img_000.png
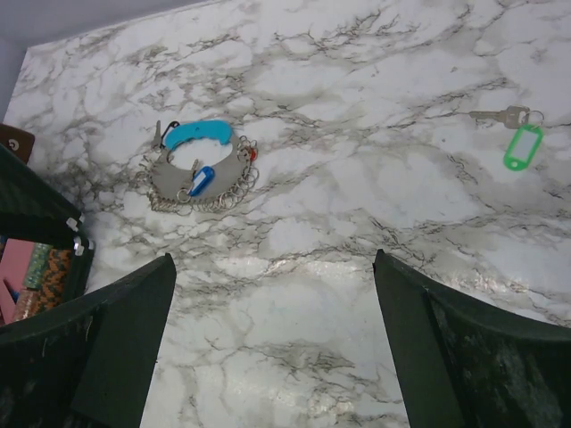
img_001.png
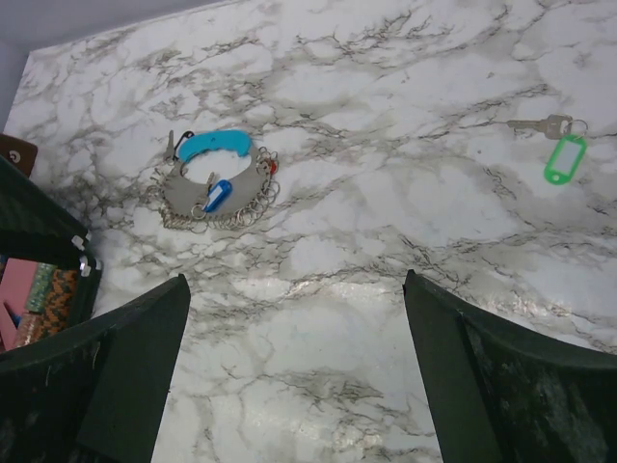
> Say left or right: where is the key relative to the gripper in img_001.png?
right
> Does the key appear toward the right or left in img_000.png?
right
